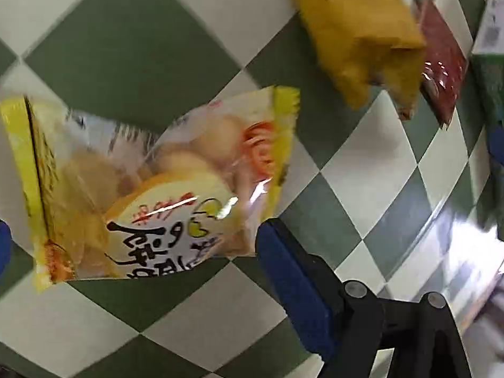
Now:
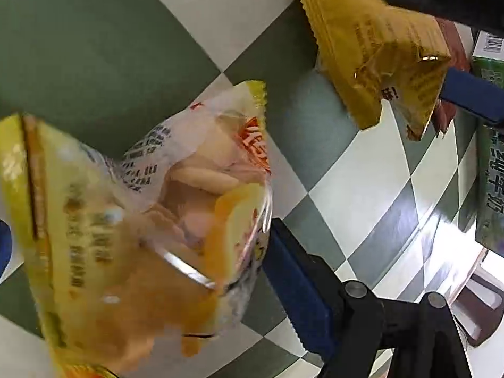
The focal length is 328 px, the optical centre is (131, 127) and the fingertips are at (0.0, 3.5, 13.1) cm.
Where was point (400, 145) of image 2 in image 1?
[403, 134]
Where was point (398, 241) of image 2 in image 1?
[412, 228]
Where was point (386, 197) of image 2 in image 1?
[395, 182]
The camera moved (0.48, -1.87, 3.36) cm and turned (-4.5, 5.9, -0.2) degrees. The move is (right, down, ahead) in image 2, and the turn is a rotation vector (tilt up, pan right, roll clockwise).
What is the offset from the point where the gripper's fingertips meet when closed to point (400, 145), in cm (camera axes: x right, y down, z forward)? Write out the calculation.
Match in image 1: (403, 134)
Lens distortion: too large to triangulate
Depth ≈ 14.2 cm
Right of the camera ≈ 15.5 cm
Down from the camera ≈ 1.0 cm
From the fingertips = (right, down, depth) − fingertips = (15.5, 1.0, 14.2) − (0.0, 3.5, 13.1) = (15.5, -2.5, 1.1) cm
Between the fingers? no
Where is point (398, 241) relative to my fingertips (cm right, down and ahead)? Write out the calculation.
Match in image 1: (412, 228)
Lens distortion: too large to triangulate
Depth ≈ 16.7 cm
Right of the camera ≈ 19.3 cm
Down from the camera ≈ 8.2 cm
From the fingertips = (right, down, depth) − fingertips = (19.3, 8.2, 16.7) − (0.0, 3.5, 13.1) = (19.3, 4.7, 3.6) cm
Between the fingers? no
